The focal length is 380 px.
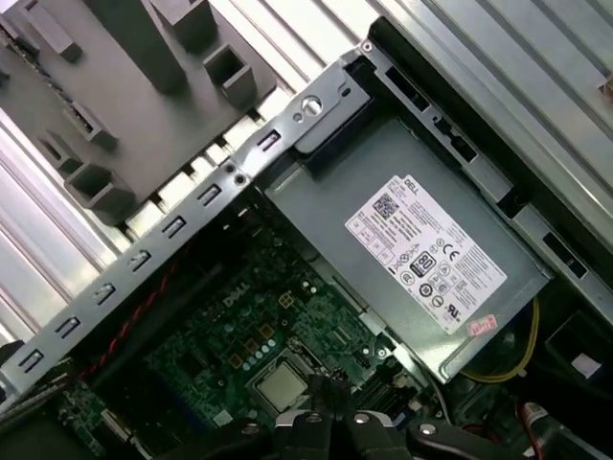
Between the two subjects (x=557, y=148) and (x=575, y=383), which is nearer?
(x=575, y=383)

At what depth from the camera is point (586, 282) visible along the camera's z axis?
0.602 feet

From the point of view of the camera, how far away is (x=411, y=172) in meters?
0.194

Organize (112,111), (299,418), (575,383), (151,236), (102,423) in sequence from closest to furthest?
(299,418) < (151,236) < (575,383) < (102,423) < (112,111)

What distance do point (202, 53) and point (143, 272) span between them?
0.847ft

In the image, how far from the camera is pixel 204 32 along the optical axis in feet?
1.122

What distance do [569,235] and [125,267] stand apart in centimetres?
21.1

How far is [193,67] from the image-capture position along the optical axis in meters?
0.350

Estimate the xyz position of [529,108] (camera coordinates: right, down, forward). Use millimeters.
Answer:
(215, -123, 360)

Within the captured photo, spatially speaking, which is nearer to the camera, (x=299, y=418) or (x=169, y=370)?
(x=299, y=418)

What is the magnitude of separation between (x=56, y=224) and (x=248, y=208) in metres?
0.188

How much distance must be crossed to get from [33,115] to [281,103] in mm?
227

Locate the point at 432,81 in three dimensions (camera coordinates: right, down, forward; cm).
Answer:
(6.2, -7.5, 18.3)

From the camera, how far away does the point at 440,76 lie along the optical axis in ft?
0.596

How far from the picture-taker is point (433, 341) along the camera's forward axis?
19.1 cm

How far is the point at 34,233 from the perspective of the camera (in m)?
0.344

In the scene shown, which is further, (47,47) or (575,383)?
(47,47)

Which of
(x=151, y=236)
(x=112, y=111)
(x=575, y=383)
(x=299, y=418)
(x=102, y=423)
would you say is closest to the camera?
(x=299, y=418)

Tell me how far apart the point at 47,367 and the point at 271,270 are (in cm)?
18.6

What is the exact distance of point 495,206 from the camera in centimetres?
18.8

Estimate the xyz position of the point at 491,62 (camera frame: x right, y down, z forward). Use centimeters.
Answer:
(18.0, -16.8, 36.2)

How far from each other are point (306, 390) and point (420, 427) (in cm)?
23.4

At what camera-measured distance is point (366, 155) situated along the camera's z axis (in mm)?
194
